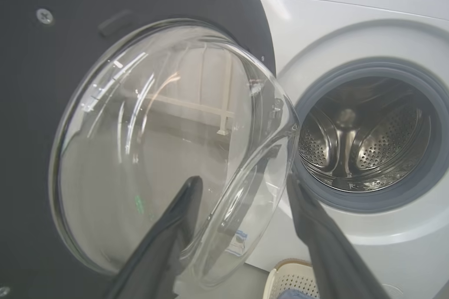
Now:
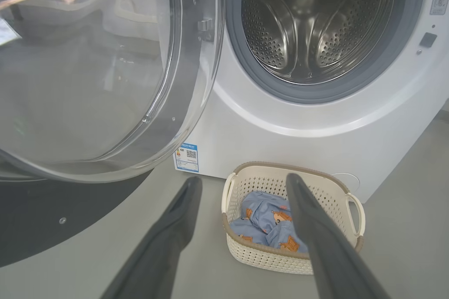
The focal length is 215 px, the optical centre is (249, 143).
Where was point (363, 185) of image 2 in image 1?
out of view
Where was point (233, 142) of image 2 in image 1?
[276, 235]
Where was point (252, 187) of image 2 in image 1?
[289, 285]
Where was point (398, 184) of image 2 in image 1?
out of view
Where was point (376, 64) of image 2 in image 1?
[417, 186]
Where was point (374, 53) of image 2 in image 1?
[415, 176]
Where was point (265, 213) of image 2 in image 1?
out of view
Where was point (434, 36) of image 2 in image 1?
out of view
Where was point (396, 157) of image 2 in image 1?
[443, 278]
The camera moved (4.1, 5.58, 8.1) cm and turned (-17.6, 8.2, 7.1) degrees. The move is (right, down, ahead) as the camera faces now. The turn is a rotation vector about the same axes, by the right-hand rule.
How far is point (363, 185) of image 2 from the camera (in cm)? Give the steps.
Same point in image 1: out of view, so can't triangulate
Depth by eye ≈ 55.8 cm
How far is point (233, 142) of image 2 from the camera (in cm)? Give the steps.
Same point in image 1: (276, 235)
Lens distortion: small
Without the rotation = (276, 235) rotated by (17.6, -8.2, -7.1) degrees = (250, 162)
Parallax in y = 162 − 142 = 20 px
Pixels from centre = 162 − 143 = 19 px
Depth = (focal length × move down − pixels from centre × move ahead) / parallax = (215 × 5.58 − 19 × 8.1) / 20 = (1199.7 − 153.9) / 20 = 1045.8 / 20 = 52.3 cm
